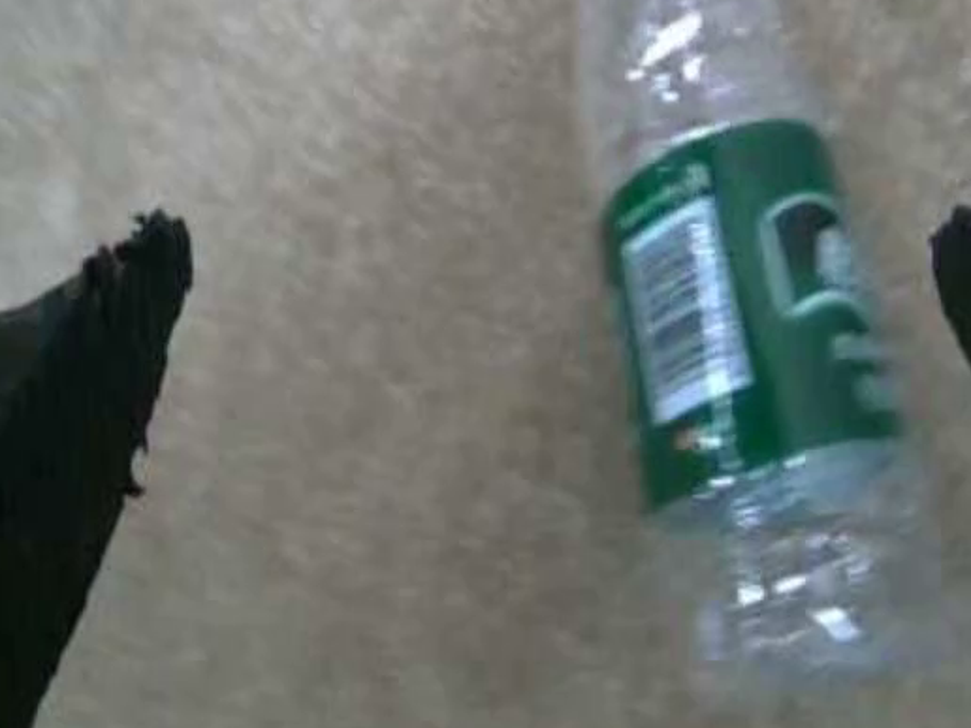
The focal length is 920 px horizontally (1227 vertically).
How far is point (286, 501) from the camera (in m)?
0.258
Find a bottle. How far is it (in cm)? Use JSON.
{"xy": [774, 467], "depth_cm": 19.5}
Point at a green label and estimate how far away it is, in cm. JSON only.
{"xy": [755, 360], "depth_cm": 19.9}
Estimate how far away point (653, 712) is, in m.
0.237
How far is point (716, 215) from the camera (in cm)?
20.8
